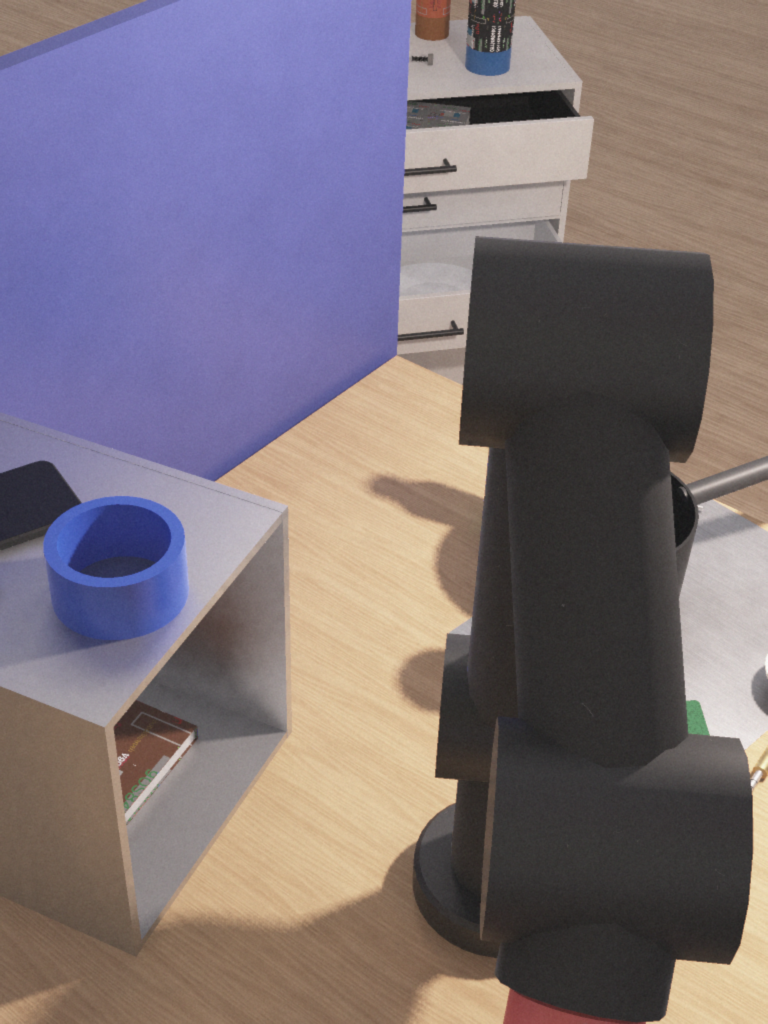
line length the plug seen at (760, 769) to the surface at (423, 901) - 0.319 metres
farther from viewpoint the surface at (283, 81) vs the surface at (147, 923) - the surface at (283, 81)
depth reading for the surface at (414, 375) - 1.670 metres
